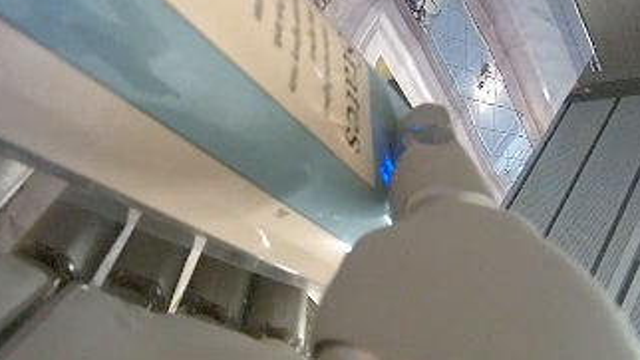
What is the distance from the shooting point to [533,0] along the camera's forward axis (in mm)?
989

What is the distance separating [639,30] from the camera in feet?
6.486

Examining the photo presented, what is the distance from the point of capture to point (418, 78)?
0.814 metres

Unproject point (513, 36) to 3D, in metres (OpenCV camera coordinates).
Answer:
(0.382, -0.261, 0.954)

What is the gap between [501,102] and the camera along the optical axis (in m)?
0.940

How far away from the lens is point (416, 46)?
2.654ft

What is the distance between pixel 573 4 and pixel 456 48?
1.329 feet

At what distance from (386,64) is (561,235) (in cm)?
109.9

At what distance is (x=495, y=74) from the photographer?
36.39 inches

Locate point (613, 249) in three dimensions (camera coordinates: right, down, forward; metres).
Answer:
(0.882, 0.202, 1.433)

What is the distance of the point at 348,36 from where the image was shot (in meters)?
0.723

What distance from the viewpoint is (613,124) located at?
186.1 cm

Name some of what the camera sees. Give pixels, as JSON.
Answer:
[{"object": "map", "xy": [136, 22]}]
